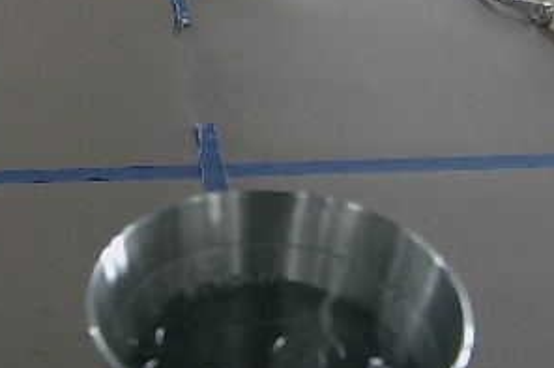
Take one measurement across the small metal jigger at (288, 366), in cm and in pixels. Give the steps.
True size ≈ 5.3 cm
Opposite edges: (107, 366), (465, 366)
Size in the image = 465 - 107 = 358 px
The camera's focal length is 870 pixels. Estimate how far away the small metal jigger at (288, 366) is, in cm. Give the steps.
Depth = focal length · true size / size in the image = 870 · 5.3 / 358 = 12.9 cm
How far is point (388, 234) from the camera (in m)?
0.157
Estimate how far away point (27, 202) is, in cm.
33.9
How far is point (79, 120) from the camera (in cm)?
39.9
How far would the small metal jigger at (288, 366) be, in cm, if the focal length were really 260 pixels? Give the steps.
Depth = focal length · true size / size in the image = 260 · 5.3 / 358 = 3.8 cm
